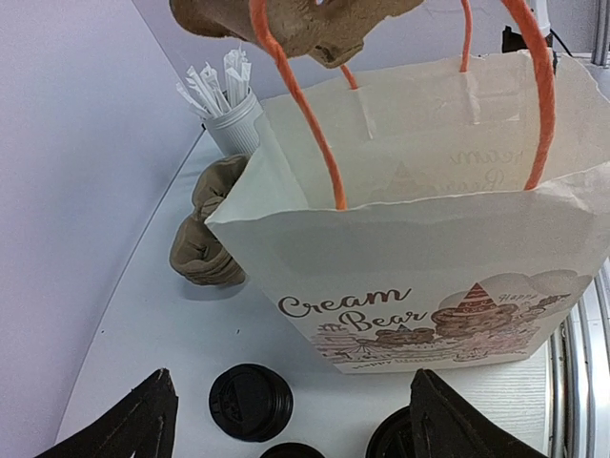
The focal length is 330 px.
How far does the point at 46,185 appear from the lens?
45.9 cm

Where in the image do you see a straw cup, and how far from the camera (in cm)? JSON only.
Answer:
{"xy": [229, 114], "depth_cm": 49.7}

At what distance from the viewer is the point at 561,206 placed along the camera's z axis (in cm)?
10.1

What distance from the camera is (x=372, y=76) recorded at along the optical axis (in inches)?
7.80

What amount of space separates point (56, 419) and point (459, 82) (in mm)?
761

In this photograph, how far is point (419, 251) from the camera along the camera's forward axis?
5.42 inches

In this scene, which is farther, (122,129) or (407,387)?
(122,129)

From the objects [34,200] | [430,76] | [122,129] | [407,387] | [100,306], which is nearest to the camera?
[430,76]

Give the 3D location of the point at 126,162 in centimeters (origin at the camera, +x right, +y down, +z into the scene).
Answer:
(-36.9, -13.2, 63.5)

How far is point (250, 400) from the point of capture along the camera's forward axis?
1.023 ft

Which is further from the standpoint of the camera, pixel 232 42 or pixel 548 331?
pixel 232 42

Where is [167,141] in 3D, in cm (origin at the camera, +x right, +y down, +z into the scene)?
(-32.1, -20.4, 75.2)

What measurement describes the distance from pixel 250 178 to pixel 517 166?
7.62 inches

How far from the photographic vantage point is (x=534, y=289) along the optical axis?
150 millimetres

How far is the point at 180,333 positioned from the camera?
0.45 metres

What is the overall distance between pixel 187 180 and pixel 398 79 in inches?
23.70

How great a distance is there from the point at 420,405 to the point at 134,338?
0.52m

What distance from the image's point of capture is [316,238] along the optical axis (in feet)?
0.46
